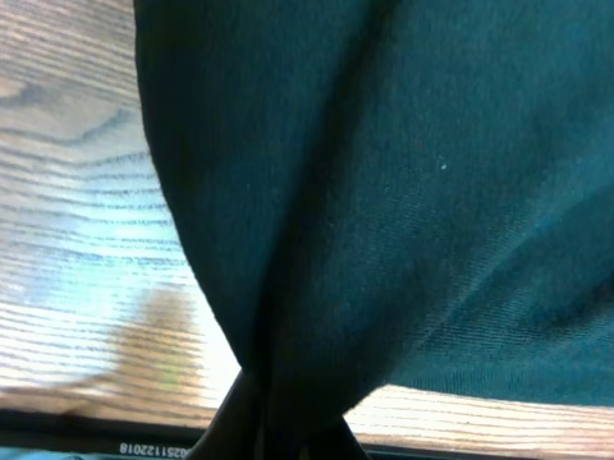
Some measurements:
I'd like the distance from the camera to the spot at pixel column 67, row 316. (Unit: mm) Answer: Somewhere near 222 mm.
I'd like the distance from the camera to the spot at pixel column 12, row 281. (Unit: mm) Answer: Somewhere near 207 mm.
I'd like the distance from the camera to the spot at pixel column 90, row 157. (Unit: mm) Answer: Somewhere near 187 mm.
